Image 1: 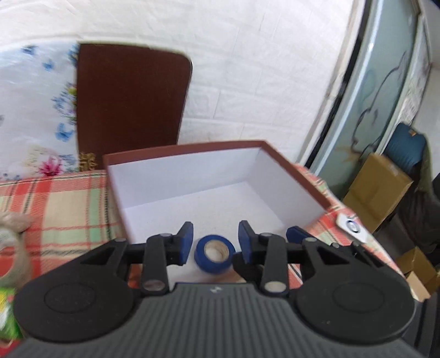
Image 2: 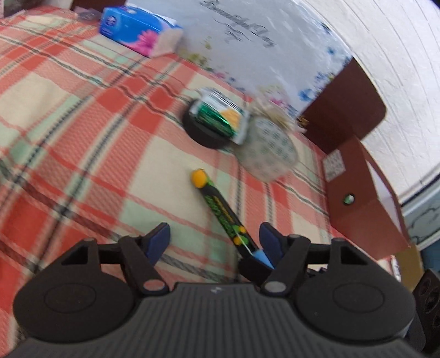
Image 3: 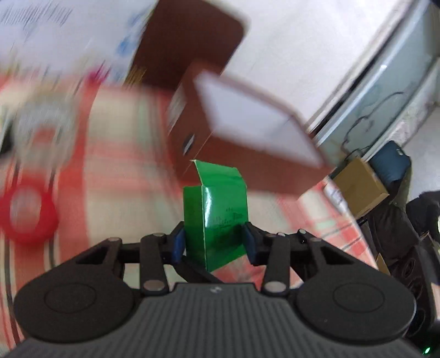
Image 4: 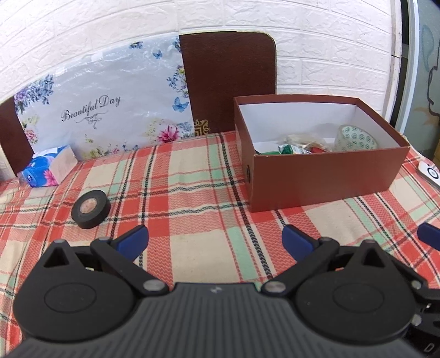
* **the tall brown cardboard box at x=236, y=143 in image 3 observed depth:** 230 mm
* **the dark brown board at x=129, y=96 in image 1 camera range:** 318 mm
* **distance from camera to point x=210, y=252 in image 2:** 172 mm
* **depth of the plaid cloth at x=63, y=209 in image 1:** 259 mm
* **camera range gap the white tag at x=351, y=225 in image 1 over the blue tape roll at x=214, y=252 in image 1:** 125 mm
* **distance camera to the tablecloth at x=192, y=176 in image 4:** 369 mm
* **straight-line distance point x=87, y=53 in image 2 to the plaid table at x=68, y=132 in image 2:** 167 mm
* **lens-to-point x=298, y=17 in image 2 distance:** 292 mm
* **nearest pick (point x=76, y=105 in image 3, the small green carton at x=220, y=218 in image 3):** the small green carton at x=220, y=218 in image 3
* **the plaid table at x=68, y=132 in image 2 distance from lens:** 153 mm
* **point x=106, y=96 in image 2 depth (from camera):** 200 mm
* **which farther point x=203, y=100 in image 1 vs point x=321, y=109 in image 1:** point x=321, y=109 in image 1
